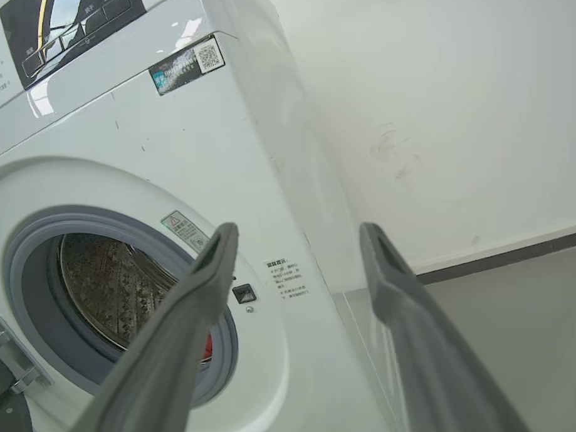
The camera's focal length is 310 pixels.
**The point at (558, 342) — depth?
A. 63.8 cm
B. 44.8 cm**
A. 63.8 cm

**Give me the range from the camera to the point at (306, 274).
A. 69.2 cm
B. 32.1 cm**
B. 32.1 cm

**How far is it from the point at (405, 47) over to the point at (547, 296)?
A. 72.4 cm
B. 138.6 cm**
A. 72.4 cm

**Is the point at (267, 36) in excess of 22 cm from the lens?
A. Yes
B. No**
A. Yes

